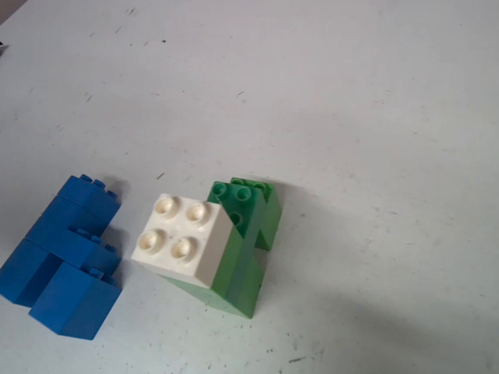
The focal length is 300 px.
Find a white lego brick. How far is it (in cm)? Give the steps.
Location: (183, 240)
Opposite edges: (146, 223), (223, 251)
Size in the image = √((223 - 146)² + (251 - 223)²) = 82 px
Real size ≈ 3.7 cm
Depth = focal length × real size / size in the image = 300 × 3.7 / 82 = 13.5 cm
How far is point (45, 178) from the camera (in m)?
0.299
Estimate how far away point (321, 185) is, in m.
0.237
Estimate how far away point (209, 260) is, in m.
0.129
